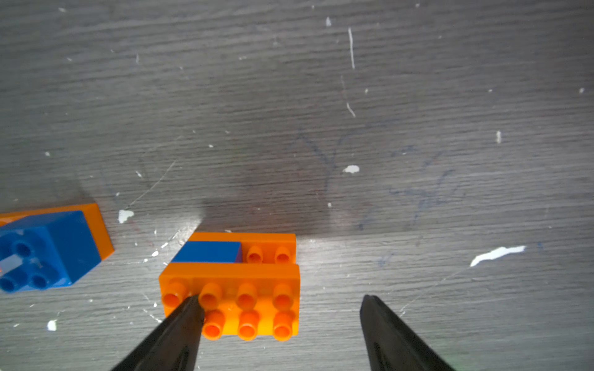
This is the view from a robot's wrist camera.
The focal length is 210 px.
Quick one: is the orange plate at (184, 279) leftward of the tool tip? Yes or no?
Yes.
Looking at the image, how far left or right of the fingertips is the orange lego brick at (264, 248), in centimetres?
Something like 1.4 centimetres to the left.
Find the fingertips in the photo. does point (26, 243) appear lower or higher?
Point (26, 243) is higher in the photo.
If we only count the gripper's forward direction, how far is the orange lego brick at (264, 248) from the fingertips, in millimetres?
Close to 22 millimetres.
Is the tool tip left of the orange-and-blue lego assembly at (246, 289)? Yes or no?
No.
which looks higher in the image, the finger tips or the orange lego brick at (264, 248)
In the image, the orange lego brick at (264, 248) appears higher than the finger tips.
